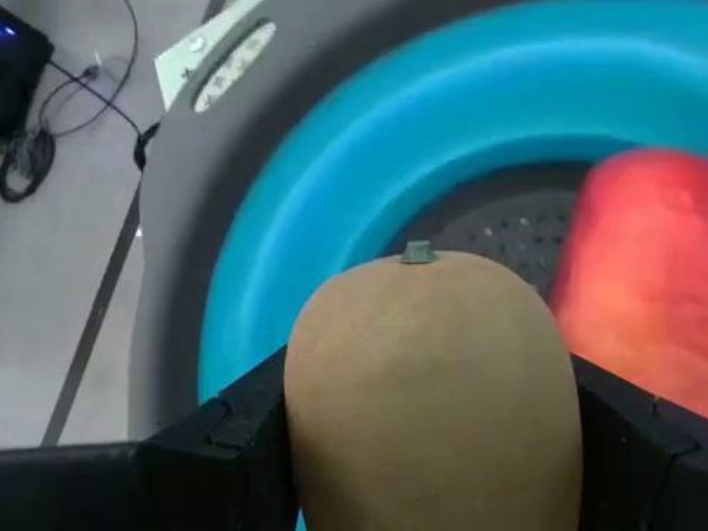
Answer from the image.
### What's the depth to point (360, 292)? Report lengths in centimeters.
~7.9 cm

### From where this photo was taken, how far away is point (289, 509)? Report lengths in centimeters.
~8.0 cm

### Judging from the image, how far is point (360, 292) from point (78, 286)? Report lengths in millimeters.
~1894 mm

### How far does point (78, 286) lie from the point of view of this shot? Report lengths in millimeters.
~1708 mm

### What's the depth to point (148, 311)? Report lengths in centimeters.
~12.6 cm

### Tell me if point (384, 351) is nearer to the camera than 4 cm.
nope

